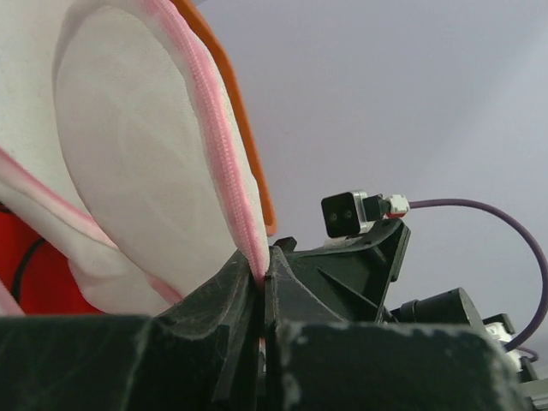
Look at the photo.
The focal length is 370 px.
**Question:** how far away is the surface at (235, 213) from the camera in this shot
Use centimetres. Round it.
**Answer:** about 11 centimetres

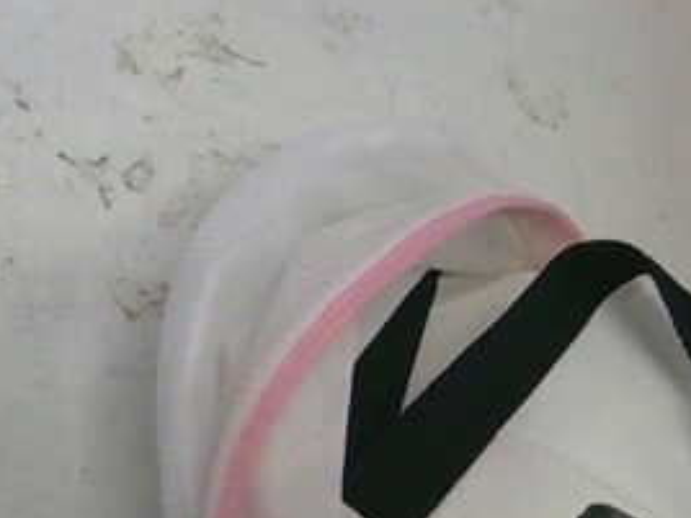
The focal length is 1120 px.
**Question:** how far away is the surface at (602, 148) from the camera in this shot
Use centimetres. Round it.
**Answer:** about 37 centimetres

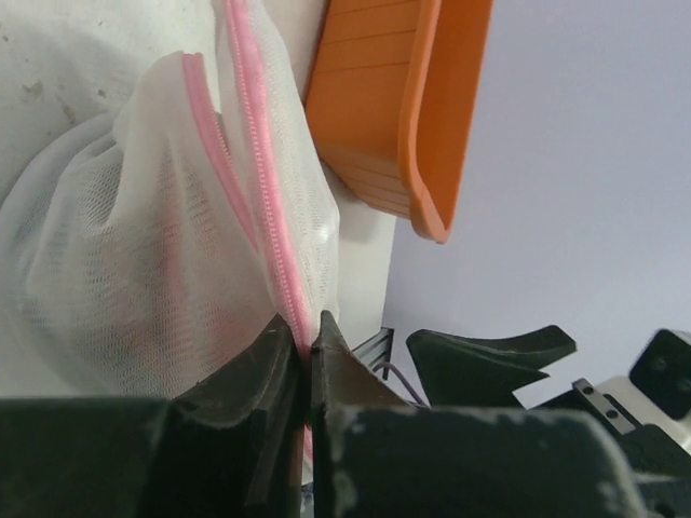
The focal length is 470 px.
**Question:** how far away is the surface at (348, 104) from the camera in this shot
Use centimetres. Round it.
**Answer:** about 36 centimetres

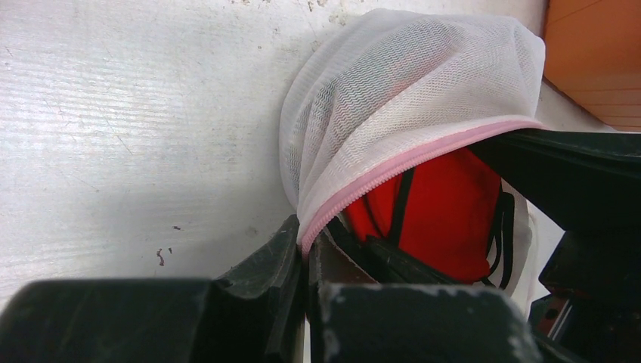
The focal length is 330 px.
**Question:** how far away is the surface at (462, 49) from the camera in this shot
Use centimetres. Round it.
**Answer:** about 13 centimetres

